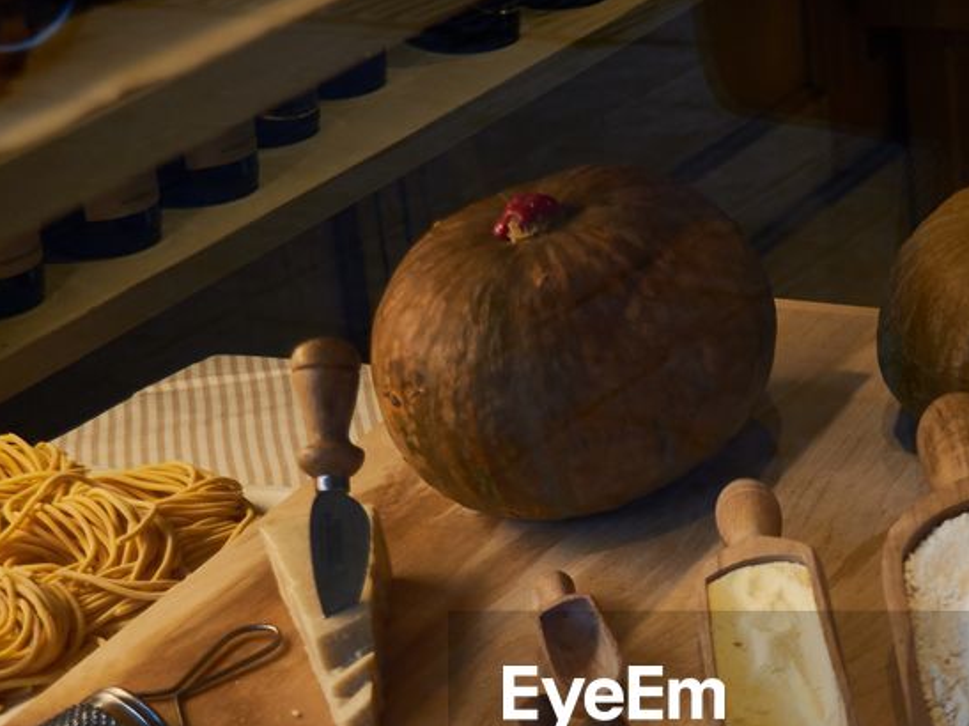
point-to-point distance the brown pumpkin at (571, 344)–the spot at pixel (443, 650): 18 cm
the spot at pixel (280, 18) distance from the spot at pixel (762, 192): 69 cm
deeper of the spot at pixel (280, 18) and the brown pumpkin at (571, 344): the brown pumpkin at (571, 344)
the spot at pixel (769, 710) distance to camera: 177 cm
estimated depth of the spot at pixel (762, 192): 199 cm
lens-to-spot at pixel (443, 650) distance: 188 cm
